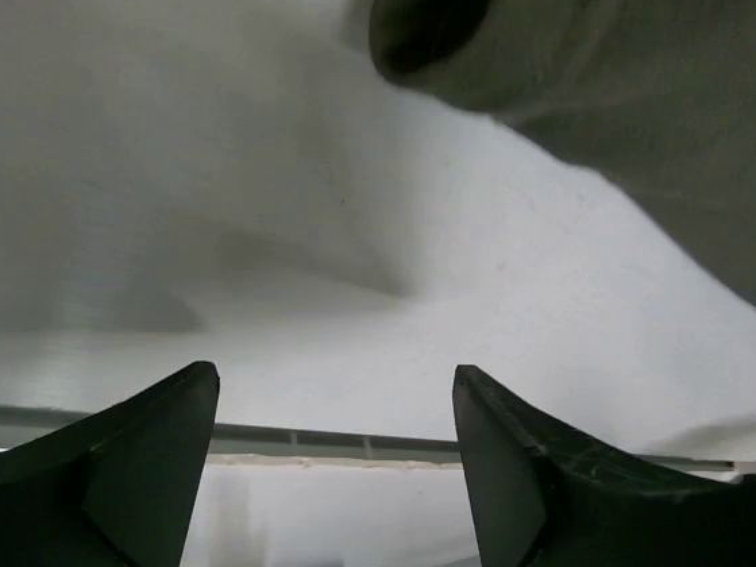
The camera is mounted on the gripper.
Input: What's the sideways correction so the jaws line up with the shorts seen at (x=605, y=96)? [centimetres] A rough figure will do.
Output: 6 centimetres to the right
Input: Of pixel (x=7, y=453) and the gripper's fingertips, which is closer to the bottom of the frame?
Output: pixel (x=7, y=453)
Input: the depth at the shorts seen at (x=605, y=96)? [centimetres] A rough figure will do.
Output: 11 centimetres
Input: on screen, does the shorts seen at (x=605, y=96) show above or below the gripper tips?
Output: above
